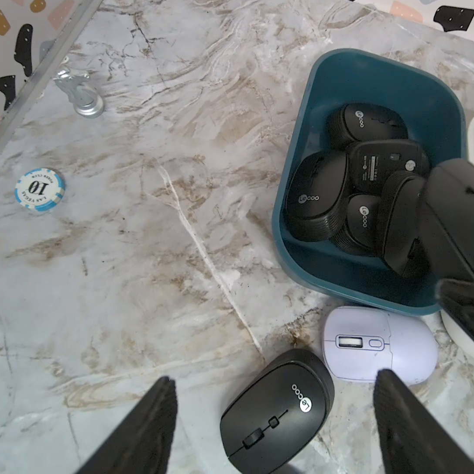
**Question:** Between the black mouse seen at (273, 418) and the poker chip seen at (41, 187), which has the larger pixel column number, counting from the image's left edge: the black mouse or the poker chip seen at (41, 187)?
**Answer:** The black mouse

**Question:** In a horizontally flipped copy of this image, which side of the black mouse would the poker chip seen at (41, 187) be on, left or right?
**Answer:** Right

